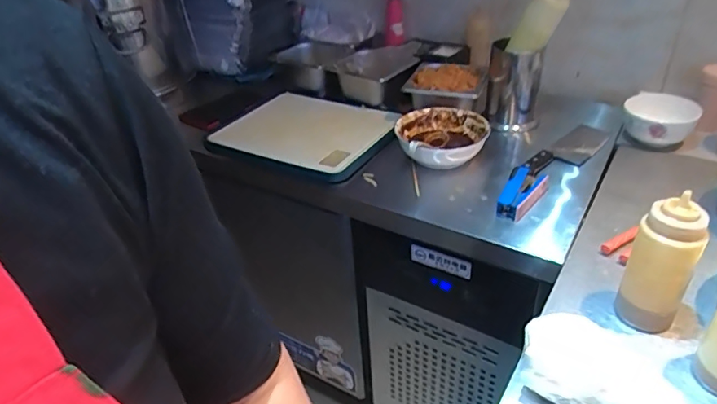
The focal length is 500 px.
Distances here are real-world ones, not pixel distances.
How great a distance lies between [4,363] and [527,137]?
3.310ft

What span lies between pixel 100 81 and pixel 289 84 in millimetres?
1063

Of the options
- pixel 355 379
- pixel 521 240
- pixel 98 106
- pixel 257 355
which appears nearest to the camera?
pixel 98 106

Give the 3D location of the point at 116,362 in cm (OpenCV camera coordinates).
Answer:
(-9.1, 6.0, 18.8)

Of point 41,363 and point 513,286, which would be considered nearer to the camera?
point 41,363

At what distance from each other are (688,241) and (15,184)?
2.012 ft

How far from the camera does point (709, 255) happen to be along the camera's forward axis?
74.0cm

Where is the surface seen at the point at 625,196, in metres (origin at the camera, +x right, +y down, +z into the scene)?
(0.455, -0.009, 0.854)

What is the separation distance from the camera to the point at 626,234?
74.5cm

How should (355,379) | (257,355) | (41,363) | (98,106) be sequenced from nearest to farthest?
(41,363)
(98,106)
(257,355)
(355,379)

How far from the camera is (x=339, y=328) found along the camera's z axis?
116.9 centimetres

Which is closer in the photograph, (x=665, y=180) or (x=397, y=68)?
(x=665, y=180)

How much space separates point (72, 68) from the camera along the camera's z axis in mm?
191

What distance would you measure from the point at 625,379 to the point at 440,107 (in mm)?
629

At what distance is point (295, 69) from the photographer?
1.22 metres

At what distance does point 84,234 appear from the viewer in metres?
0.18

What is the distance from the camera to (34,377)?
157 mm

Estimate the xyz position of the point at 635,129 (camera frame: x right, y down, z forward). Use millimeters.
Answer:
(564, -147, 1022)

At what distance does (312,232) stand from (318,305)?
0.768 ft

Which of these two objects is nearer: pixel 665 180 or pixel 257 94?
pixel 665 180

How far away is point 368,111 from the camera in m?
1.12

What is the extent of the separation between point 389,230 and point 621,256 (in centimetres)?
35.4

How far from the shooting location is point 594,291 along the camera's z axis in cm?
66.7
